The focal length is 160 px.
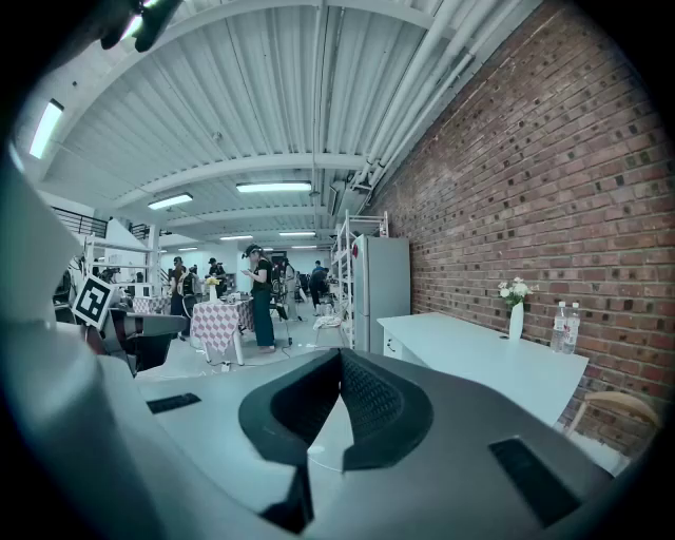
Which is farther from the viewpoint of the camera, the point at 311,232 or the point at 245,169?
the point at 311,232

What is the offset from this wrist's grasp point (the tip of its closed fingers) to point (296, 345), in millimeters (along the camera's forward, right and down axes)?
(2252, -689, 1148)

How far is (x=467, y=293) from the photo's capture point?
3.285 feet

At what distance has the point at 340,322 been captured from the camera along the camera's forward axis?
6.812ft

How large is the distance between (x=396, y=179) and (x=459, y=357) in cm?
222.3

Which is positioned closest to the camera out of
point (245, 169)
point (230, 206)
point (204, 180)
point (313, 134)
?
point (313, 134)

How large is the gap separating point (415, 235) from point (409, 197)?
0.48 meters

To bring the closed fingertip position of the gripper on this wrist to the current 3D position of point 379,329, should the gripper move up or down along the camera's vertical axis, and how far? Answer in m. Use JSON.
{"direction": "down", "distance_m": 0.586}

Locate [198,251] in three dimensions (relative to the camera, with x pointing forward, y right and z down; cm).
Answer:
(391.4, -433.4, -57.4)

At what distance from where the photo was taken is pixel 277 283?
2240 millimetres

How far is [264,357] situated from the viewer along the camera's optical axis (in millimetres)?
1940

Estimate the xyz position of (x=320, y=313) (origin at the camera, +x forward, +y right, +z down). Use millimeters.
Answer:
(4217, -554, 1183)

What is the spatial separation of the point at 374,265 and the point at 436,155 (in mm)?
1254

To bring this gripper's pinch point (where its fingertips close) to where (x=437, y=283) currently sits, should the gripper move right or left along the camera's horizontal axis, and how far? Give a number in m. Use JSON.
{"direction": "right", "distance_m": 0.909}

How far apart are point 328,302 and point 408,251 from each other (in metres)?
3.15

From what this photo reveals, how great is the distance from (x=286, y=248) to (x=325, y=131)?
326.0cm

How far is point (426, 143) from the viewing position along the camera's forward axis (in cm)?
126.7

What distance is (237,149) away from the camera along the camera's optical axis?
174.4cm

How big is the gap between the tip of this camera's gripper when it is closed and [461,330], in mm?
1153

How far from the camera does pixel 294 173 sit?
2.55 m

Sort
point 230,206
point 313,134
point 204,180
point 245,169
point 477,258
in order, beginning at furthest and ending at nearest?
1. point 230,206
2. point 204,180
3. point 245,169
4. point 313,134
5. point 477,258

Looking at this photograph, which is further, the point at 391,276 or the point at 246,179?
the point at 246,179

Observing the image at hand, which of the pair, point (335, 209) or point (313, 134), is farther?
point (335, 209)

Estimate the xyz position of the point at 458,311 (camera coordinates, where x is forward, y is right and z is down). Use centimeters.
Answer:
(108.9, 94.5, 33.3)

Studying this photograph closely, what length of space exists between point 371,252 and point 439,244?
0.66m

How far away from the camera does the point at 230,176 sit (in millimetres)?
2318

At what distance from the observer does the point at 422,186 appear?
1467mm
